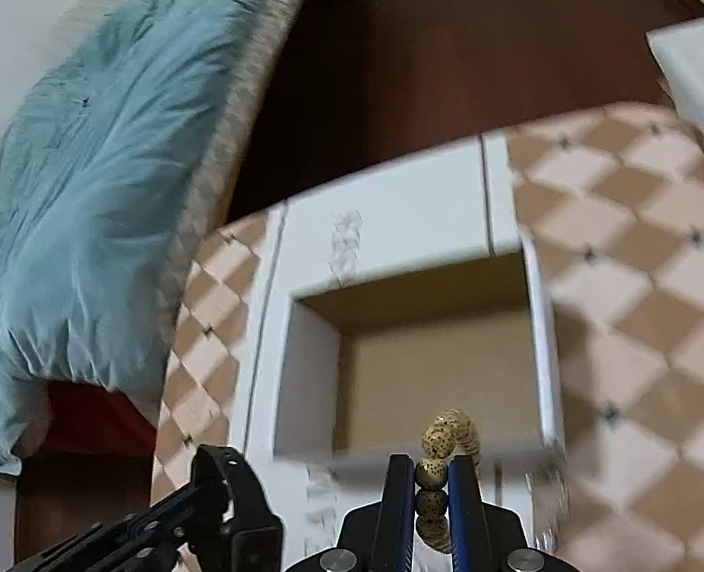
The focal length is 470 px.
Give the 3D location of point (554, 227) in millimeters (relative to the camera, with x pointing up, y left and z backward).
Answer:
(49, -155, -339)

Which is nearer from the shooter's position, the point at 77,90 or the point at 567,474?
the point at 567,474

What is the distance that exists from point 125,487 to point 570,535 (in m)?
1.284

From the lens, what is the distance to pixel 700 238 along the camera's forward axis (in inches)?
10.62

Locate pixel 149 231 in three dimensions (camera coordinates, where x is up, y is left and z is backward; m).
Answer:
(0.081, 0.280, -0.601)

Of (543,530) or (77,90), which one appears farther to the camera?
(77,90)

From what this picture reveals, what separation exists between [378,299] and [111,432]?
0.624 m

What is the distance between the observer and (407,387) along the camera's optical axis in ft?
1.114

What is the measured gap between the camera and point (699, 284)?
256 mm

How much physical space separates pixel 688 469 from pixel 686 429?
0.083ft

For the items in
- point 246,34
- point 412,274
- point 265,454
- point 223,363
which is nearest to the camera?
point 412,274

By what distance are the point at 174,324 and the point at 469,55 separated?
1.151 m

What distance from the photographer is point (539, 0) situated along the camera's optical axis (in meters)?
1.274

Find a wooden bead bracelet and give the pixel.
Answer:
(445, 434)

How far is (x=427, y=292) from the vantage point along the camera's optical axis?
0.327 m

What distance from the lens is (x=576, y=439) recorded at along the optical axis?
258 mm

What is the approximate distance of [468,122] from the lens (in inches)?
44.11

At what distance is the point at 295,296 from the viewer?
34.8 centimetres
